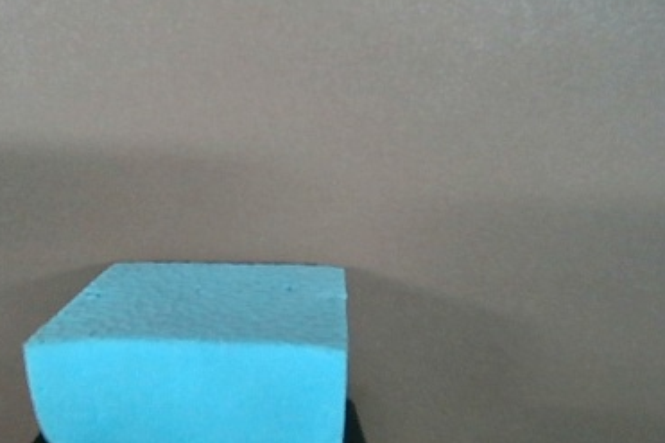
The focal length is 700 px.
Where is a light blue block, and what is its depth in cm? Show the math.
Position in the image: (187, 381)
Edges: (49, 439), (341, 439)
Size in the image = 341 − 49 = 292 px
Physical size ≈ 5.6 cm
Distance = focal length × physical size ÷ size in the image = 700 × 5.6 ÷ 292 = 13.4 cm
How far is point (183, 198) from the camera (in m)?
0.179
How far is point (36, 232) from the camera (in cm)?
18.4
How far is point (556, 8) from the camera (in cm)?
16.5
